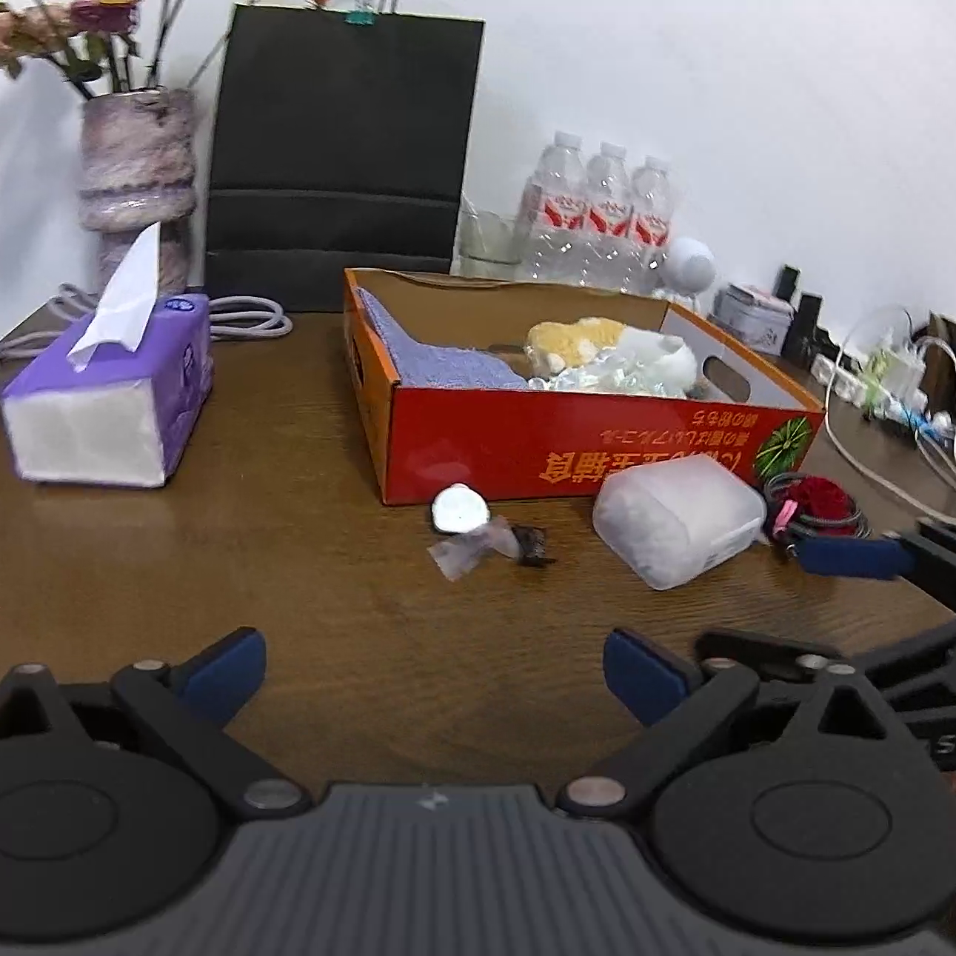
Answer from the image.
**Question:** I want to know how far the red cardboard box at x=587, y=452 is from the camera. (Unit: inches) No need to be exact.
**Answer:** Maybe 12 inches.

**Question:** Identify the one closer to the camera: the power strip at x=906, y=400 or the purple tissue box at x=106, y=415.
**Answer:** the purple tissue box

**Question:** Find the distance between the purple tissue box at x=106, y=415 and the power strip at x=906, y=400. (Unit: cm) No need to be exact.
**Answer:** They're about 98 centimetres apart.

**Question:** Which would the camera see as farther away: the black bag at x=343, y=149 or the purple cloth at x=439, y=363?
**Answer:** The black bag is further.

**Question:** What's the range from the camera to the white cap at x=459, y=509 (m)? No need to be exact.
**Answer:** That's 0.28 metres.

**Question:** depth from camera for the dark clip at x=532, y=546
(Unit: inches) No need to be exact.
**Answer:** 11 inches from the camera.

